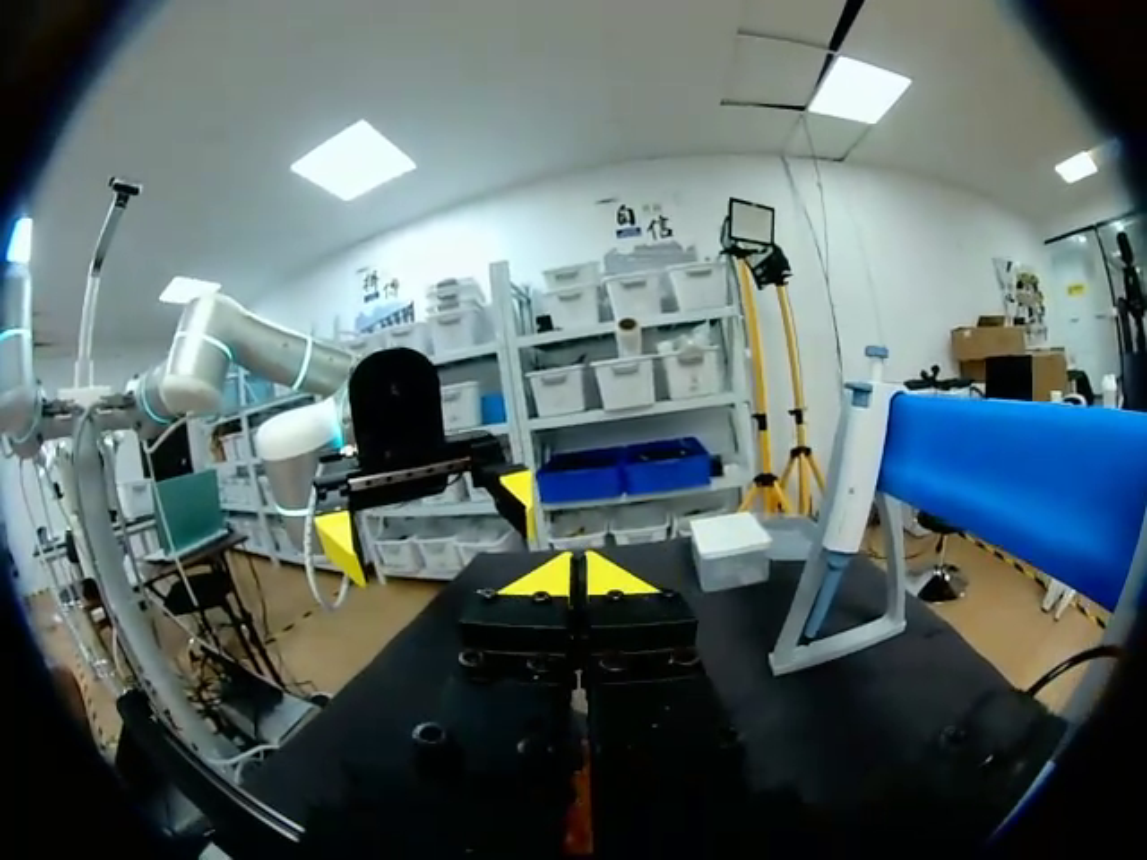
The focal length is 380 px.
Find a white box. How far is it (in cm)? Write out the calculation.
Pixel: (622, 377)
Endpoints: (599, 386), (653, 381)
Size in pixels = sqrt((653 - 599)^2 + (386 - 381)^2) = 54 px
True size: about 24.8 cm
Distance from the camera = focal length * true size / size in pixels = 380 * 24.8 / 54 = 174.5 cm
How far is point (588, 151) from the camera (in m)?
2.03
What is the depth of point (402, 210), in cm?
229.2
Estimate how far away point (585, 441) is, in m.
2.42
